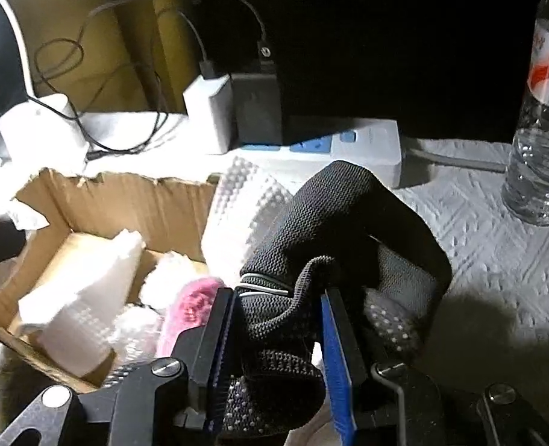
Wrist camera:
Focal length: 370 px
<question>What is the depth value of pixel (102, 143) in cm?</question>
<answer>37.9</answer>
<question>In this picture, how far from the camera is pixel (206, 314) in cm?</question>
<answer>16.3</answer>
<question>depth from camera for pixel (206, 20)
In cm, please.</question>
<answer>46.0</answer>
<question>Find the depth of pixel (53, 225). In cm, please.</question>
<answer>26.2</answer>
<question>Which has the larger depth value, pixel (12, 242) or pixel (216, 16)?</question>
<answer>pixel (216, 16)</answer>
